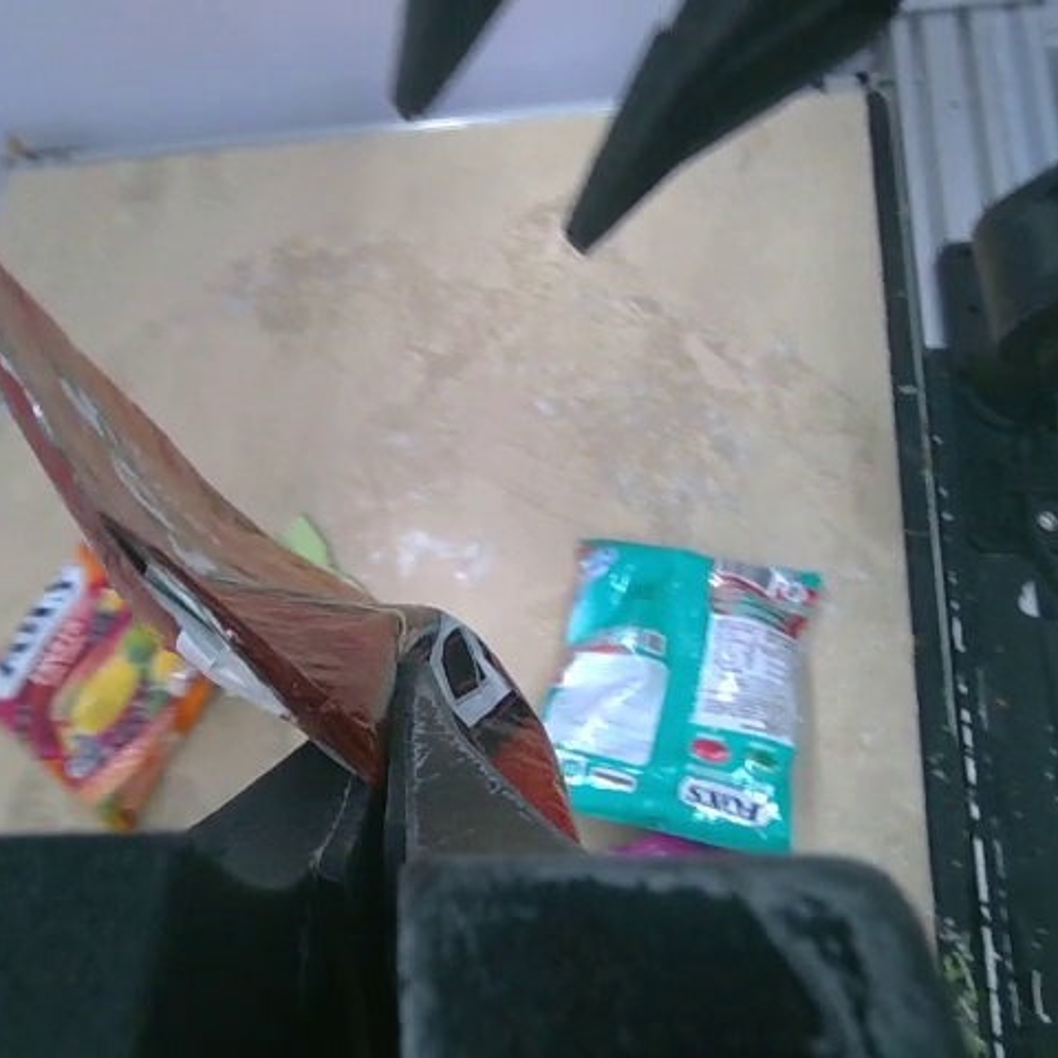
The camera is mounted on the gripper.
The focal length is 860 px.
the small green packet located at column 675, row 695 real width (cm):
12.1
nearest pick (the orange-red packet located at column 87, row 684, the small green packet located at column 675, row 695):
small green packet
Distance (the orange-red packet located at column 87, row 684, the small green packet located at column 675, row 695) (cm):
34.4
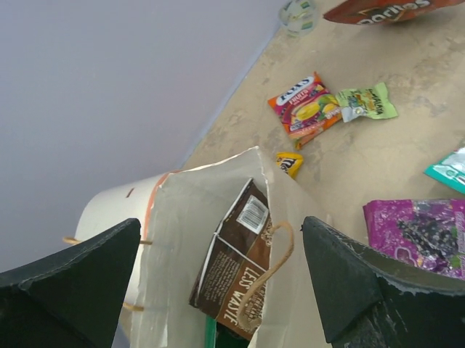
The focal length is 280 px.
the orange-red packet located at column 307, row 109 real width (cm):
12.1
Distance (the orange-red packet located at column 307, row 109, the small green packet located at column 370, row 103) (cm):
12.4
